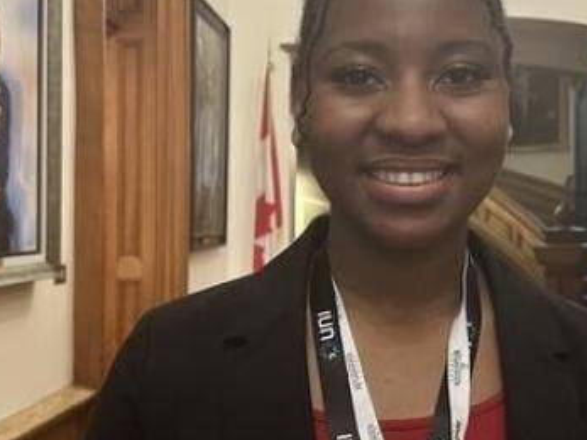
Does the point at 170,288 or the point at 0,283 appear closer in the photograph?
the point at 0,283

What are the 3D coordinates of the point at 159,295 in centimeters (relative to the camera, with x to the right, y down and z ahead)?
(-55, 31, 454)

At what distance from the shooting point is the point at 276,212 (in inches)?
246

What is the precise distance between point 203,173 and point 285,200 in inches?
47.3

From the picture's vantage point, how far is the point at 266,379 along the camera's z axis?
42.5 inches

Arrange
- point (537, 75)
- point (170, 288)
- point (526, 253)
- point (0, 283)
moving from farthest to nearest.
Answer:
point (537, 75) → point (526, 253) → point (170, 288) → point (0, 283)

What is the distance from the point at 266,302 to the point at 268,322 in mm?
27

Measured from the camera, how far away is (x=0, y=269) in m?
2.88

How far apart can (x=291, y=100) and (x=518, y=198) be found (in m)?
8.65

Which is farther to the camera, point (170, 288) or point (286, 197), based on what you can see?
point (286, 197)

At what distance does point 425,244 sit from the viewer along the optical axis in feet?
3.50

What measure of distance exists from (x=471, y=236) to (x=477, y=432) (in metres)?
0.25

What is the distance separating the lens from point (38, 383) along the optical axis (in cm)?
334

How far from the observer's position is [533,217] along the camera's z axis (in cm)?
905

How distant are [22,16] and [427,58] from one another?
2195 mm

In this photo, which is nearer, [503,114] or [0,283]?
[503,114]

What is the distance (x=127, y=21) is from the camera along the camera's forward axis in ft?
15.2

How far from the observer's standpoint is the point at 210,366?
109 cm

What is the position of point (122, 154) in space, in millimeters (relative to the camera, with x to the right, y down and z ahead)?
(-705, -269, 4561)

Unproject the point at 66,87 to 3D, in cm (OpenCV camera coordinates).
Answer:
(-73, -43, 355)

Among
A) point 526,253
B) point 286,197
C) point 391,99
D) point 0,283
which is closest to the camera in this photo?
point 391,99

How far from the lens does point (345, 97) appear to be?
104 centimetres

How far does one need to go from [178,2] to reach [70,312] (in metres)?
1.68
